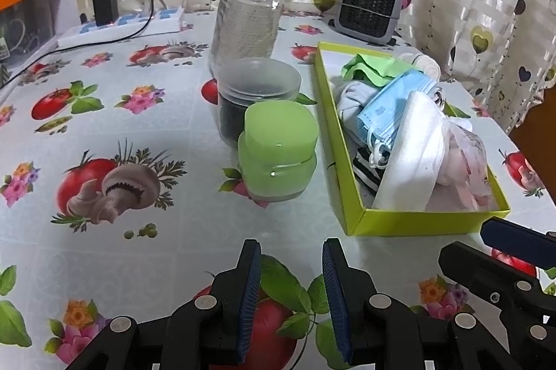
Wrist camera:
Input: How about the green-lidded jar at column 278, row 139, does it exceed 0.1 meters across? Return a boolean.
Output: False
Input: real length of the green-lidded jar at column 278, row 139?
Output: About 0.072 meters, I think.
